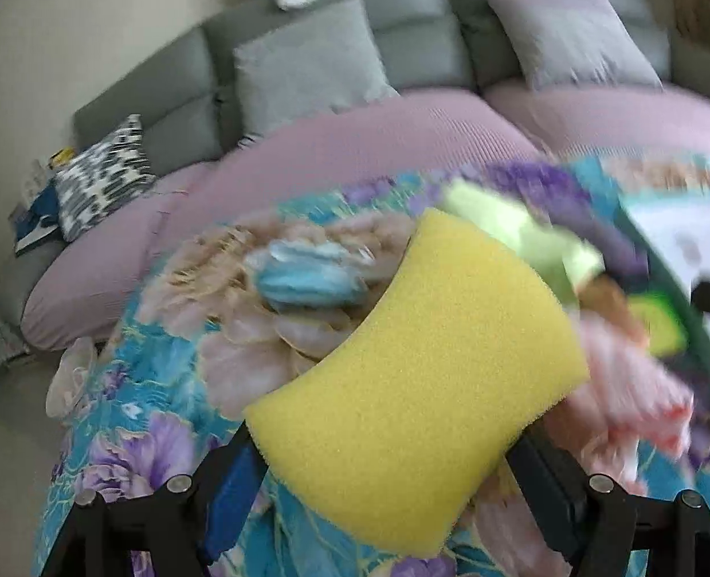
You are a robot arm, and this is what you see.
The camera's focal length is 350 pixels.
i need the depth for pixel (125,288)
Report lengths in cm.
65.9 cm
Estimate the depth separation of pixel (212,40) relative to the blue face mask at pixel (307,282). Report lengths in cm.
64.4 cm
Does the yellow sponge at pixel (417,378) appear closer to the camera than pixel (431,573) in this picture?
yes
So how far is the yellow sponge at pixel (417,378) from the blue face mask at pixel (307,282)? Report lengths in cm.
20.8 cm
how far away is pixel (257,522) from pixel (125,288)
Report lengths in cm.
67.1 cm
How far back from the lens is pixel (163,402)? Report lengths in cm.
27.6 cm
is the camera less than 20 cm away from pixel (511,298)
yes
